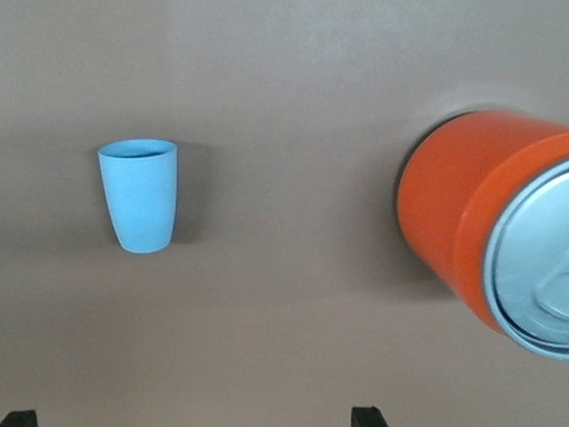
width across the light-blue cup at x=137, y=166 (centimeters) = 7.1
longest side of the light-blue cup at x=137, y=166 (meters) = 0.122
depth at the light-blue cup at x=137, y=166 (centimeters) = 51.3
